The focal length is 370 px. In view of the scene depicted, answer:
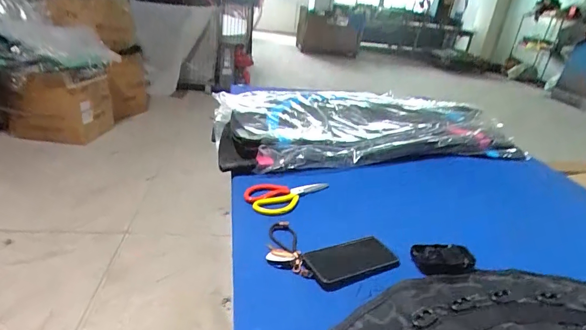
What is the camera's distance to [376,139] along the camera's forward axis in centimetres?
114.3

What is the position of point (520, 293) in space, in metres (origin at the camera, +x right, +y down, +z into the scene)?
(0.379, 0.214, 0.614)

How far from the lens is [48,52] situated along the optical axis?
2.32 meters

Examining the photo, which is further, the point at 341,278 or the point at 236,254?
the point at 236,254

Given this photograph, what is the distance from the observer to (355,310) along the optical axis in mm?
551

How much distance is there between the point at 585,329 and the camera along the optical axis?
22.22 inches

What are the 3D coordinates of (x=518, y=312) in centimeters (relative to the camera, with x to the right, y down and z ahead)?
(35.5, 23.1, 58.1)

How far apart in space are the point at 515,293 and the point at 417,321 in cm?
20.4

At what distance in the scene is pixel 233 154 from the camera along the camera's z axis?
939 millimetres

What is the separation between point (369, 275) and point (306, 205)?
253 millimetres

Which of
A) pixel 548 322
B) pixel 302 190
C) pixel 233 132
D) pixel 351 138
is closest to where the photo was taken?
pixel 548 322

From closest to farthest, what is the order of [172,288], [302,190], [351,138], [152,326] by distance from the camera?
[302,190] < [351,138] < [152,326] < [172,288]

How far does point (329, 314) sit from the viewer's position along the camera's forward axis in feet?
1.82

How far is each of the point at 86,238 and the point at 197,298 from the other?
686mm

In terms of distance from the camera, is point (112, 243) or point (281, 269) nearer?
point (281, 269)

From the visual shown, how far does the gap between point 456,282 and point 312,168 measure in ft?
1.45

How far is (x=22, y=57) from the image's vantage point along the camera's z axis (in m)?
2.27

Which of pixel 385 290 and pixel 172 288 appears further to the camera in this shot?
pixel 172 288

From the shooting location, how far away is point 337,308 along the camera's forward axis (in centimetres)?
56.0

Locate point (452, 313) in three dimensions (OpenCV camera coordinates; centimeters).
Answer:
(24.2, 22.5, 56.0)

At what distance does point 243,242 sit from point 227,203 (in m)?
1.47

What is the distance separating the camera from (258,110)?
3.856 feet

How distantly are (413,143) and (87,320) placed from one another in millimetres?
1308
